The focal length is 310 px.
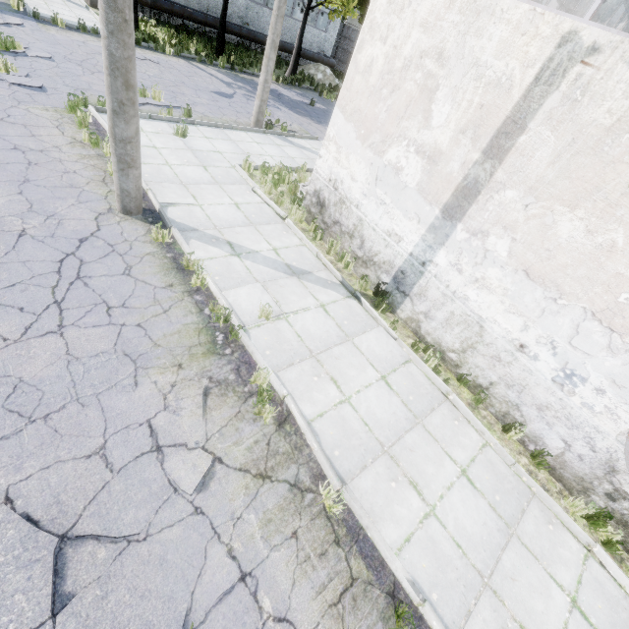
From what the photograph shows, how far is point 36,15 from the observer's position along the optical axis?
13.1 meters

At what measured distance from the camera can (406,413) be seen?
567 centimetres

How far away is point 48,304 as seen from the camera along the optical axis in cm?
478

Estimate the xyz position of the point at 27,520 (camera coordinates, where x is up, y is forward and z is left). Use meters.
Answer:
(-2.06, 3.15, 2.88)

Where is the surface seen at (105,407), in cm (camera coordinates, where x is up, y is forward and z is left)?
(-121, 408, 271)

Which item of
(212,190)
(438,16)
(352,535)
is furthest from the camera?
(212,190)

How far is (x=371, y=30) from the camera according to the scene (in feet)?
20.6

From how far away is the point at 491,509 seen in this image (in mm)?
4949

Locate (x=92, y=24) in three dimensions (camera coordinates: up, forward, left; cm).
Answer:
(1421, 1538, 1084)

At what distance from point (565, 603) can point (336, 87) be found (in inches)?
1175

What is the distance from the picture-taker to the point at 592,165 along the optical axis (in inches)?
173

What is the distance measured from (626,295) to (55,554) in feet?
24.8

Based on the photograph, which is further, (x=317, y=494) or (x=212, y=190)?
(x=212, y=190)

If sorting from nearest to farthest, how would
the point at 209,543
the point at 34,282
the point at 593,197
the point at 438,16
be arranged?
the point at 209,543, the point at 593,197, the point at 34,282, the point at 438,16

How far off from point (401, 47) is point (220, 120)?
347 inches

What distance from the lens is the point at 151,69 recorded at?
45.2ft

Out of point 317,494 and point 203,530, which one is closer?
point 203,530

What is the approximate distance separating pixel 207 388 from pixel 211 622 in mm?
2584

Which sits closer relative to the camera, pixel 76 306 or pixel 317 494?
pixel 317 494

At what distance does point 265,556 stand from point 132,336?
3563 mm

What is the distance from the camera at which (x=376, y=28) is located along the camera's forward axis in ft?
20.3

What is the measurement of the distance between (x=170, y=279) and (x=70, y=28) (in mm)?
16257

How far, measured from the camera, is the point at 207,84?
1509 cm
